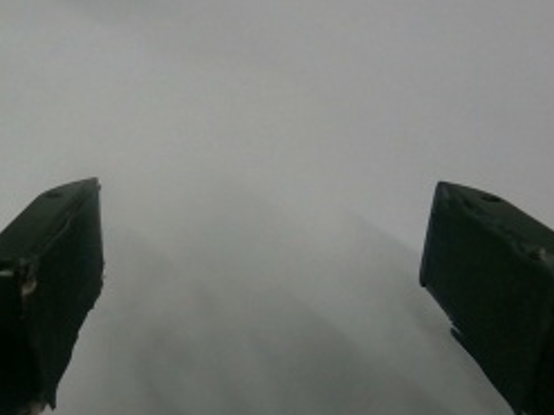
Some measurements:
| farther one between the spot at pixel <543, 185> and the spot at pixel <530, 227> | the spot at pixel <543, 185> |
| the spot at pixel <373, 211> distance to camera | 6 inches |
| camera-to-spot at pixel <153, 187> distance | 6 inches |
| camera range to the spot at pixel <377, 43> | 8 inches |
| the spot at pixel <198, 14> depth from viewpoint | 8 inches |
| Euclidean distance the spot at pixel <373, 211> to the spot at pixel <543, 185> | 2 inches |
